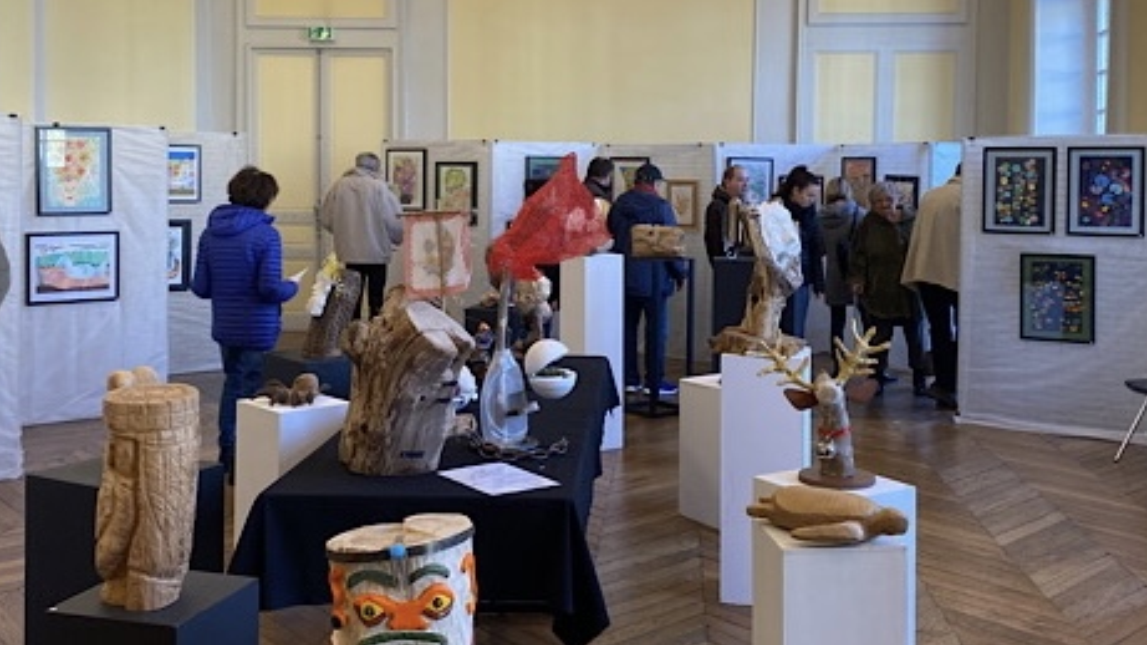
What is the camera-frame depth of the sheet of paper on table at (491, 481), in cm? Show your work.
Opposite edges: (440, 472), (558, 484)
Real size across the line of sight ≈ 30.2 cm
Apparent size = √((558 − 440)² + (484 − 472)²) = 119 px
Focal length ≈ 1190 px
Depth = focal length × real size ÷ apparent size = 1190 × 30.2 ÷ 119 = 302.0 cm
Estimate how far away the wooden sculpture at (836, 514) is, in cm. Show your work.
Opposite edges: (746, 508), (906, 532)
Real size across the line of sight ≈ 35.3 cm
Apparent size = √((906 − 746)² + (532 − 508)²) = 162 px
Depth = focal length × real size ÷ apparent size = 1190 × 35.3 ÷ 162 = 259.3 cm
